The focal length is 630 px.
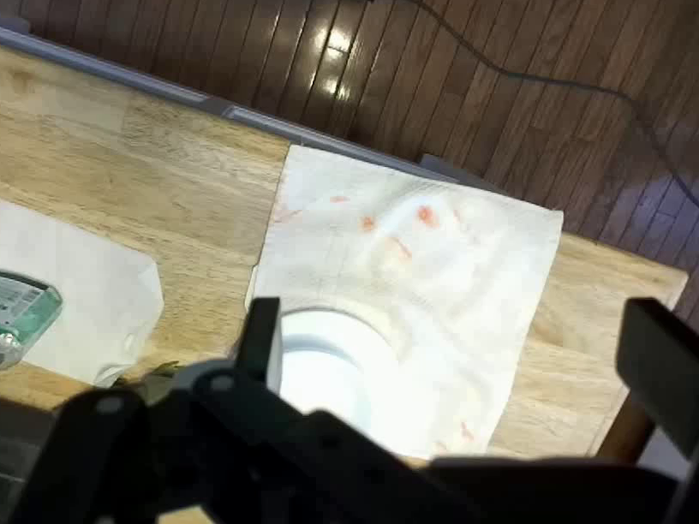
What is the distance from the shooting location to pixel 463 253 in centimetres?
58.8

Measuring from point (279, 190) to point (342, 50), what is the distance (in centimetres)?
94.7

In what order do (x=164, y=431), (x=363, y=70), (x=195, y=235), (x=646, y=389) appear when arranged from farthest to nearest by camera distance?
(x=363, y=70) > (x=195, y=235) > (x=646, y=389) > (x=164, y=431)

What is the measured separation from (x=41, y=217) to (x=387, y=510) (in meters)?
0.55

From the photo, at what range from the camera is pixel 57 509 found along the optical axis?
0.09 meters

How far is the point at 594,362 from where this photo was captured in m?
0.64

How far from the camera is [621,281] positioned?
0.62 metres

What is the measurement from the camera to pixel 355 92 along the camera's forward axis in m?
1.45

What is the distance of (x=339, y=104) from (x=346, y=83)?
0.160ft

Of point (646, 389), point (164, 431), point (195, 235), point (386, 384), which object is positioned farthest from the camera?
point (386, 384)

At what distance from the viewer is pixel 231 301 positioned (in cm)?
59.3

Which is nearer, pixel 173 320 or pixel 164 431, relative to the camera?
pixel 164 431

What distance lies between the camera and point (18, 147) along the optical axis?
1.746 ft

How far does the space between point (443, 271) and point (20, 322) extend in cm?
36.5

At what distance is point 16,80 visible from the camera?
20.36 inches

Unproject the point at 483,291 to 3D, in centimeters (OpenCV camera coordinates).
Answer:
(12.7, 2.8, 60.3)

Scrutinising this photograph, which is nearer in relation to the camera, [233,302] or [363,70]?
[233,302]

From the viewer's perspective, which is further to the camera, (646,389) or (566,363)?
(566,363)

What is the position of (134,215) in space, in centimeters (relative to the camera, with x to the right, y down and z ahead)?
(-19.4, -4.2, 56.0)

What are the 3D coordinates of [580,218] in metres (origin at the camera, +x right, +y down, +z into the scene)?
(0.580, -0.109, 1.596)

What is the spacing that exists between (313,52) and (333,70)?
6.1 centimetres

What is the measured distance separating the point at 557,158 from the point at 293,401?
1.17 meters

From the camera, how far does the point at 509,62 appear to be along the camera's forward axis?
1.46 m
